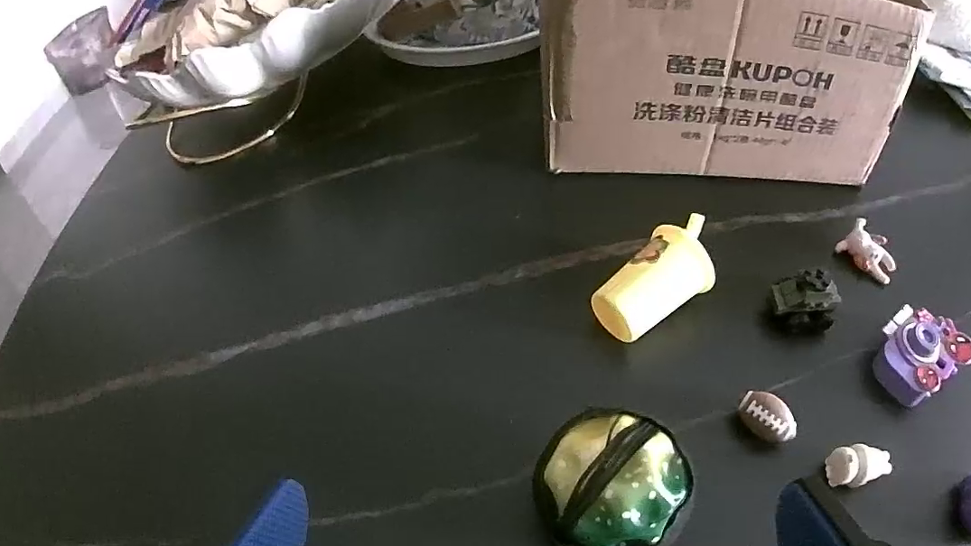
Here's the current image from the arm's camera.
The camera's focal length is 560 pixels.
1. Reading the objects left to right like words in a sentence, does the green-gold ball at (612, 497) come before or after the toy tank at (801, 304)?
Before
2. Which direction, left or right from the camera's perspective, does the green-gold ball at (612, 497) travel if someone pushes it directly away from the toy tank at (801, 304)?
Left
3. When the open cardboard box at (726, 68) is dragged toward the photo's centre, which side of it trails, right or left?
Right
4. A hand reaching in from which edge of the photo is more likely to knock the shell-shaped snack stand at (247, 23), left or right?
Left
